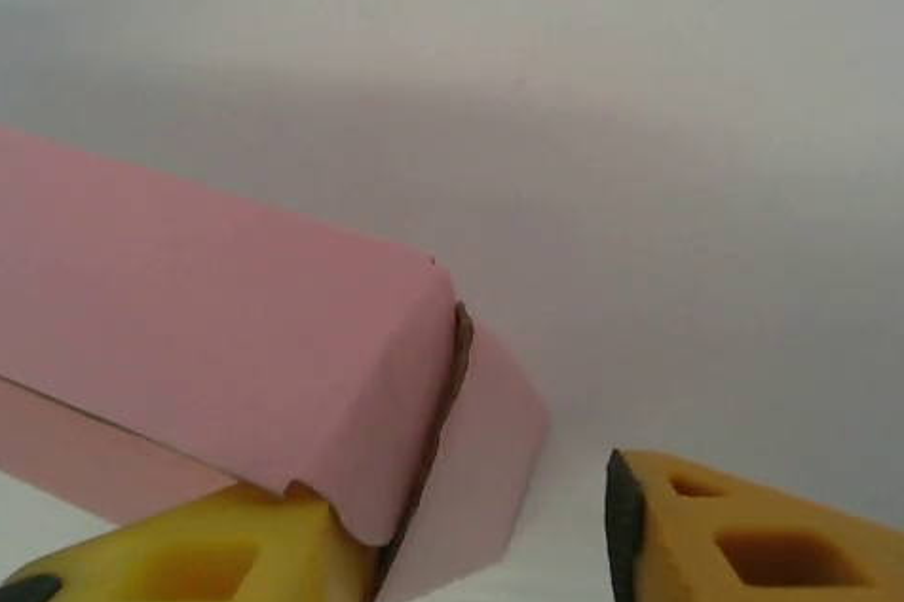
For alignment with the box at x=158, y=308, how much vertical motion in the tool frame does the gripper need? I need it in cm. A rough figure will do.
The box at x=158, y=308 is 2cm up.

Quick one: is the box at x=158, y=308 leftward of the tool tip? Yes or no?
Yes.

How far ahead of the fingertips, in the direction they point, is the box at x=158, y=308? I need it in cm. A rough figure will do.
About 1cm along the axis.

